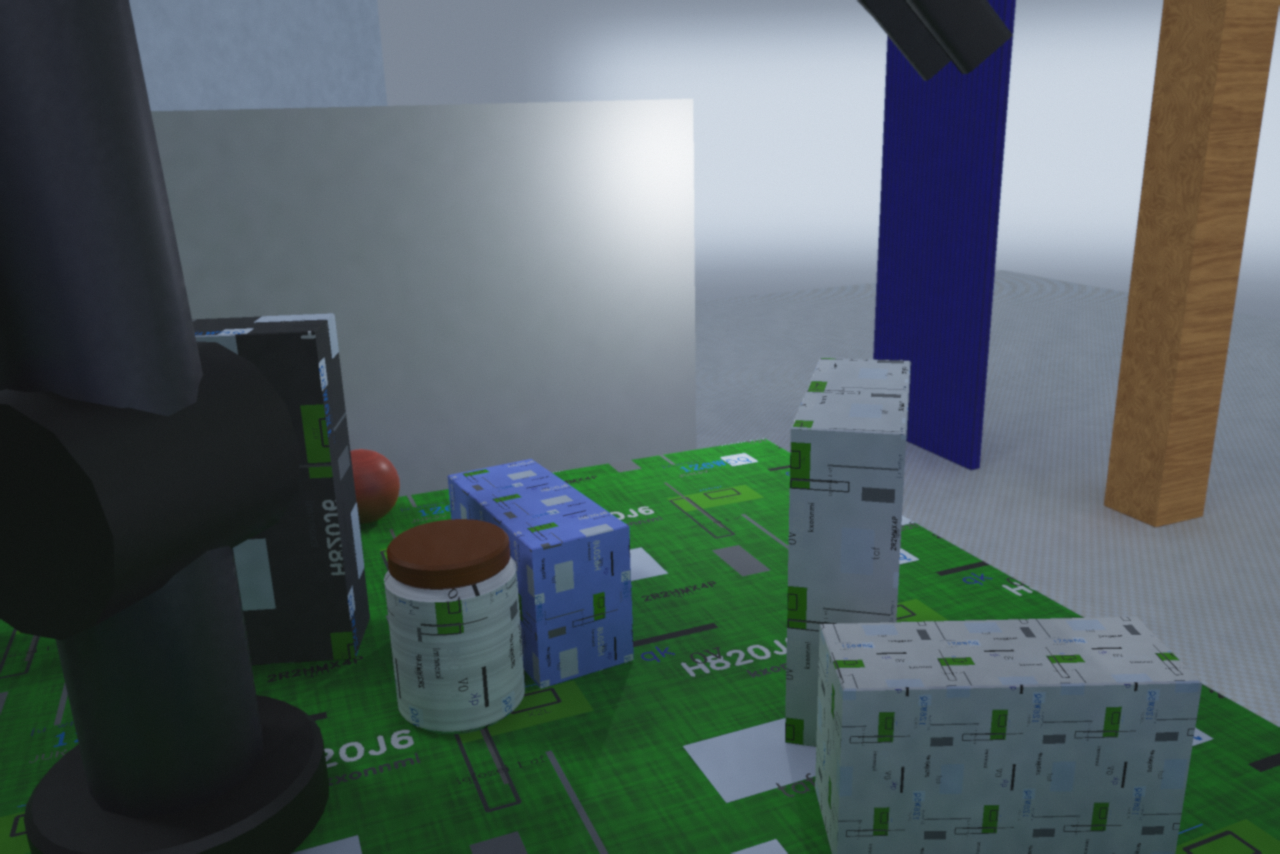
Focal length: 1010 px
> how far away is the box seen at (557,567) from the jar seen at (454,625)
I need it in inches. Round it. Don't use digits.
three inches
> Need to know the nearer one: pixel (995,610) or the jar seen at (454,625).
the jar seen at (454,625)
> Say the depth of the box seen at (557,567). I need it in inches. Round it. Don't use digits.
twenty-four inches
